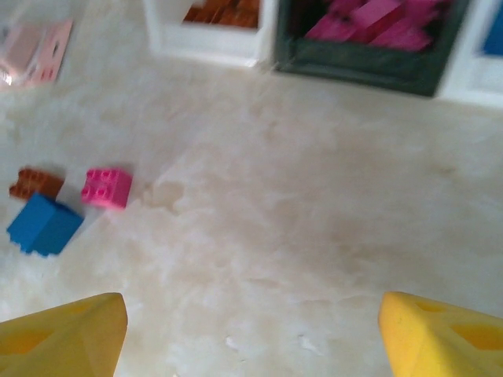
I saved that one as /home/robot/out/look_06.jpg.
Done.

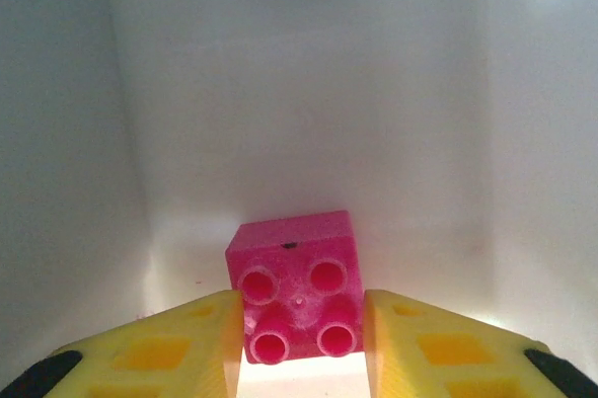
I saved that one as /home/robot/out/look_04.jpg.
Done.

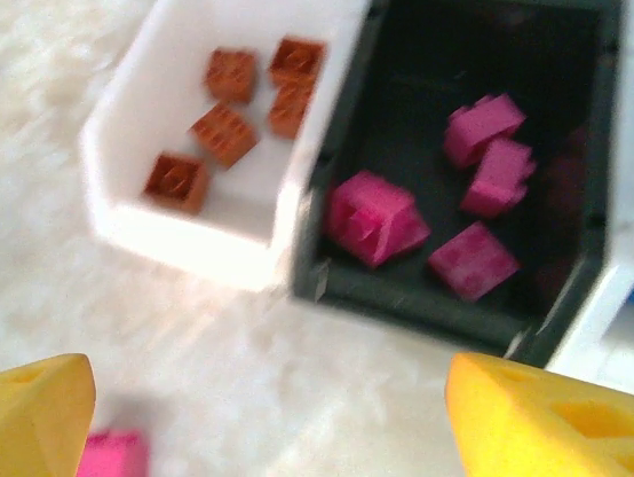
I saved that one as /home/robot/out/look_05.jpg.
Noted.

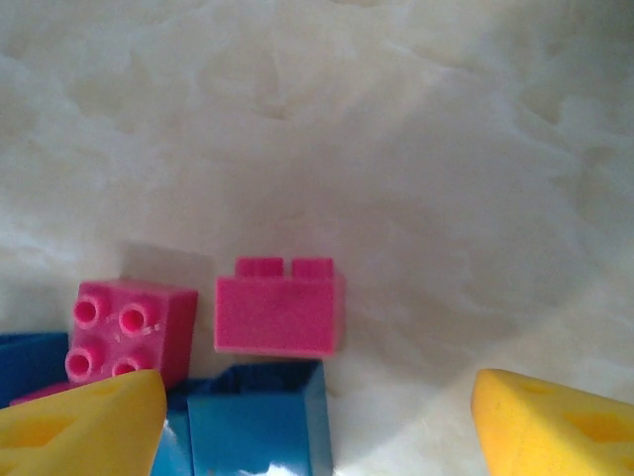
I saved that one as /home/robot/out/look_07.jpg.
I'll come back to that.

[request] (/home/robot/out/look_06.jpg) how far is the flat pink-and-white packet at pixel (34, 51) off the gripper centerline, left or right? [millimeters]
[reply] left by 260
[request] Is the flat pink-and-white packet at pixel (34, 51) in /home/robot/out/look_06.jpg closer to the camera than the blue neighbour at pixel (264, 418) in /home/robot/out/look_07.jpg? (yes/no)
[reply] No.
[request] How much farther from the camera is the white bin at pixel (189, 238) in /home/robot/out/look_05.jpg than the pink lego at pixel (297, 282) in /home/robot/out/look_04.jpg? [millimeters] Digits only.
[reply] 147
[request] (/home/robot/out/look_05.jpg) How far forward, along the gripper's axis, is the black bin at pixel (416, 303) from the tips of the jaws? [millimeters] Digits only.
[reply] 101
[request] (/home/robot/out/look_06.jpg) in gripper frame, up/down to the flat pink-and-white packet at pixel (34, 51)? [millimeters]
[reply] up by 65
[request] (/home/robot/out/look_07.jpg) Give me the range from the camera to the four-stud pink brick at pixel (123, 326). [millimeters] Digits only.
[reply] 114
